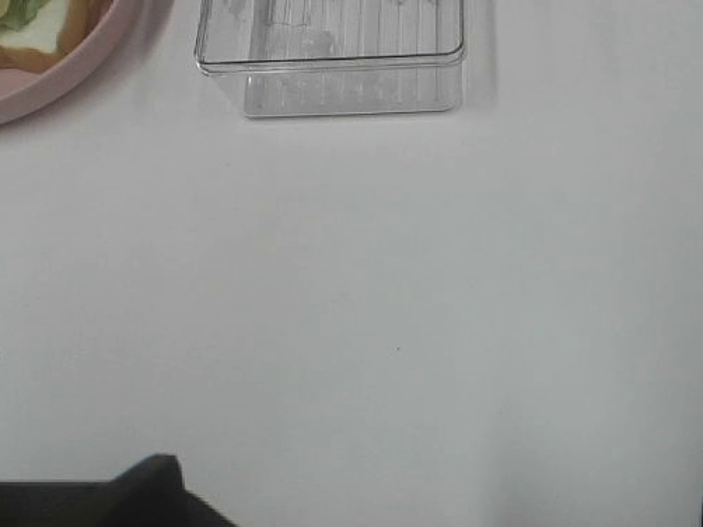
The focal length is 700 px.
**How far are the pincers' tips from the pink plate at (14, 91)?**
0.360 m

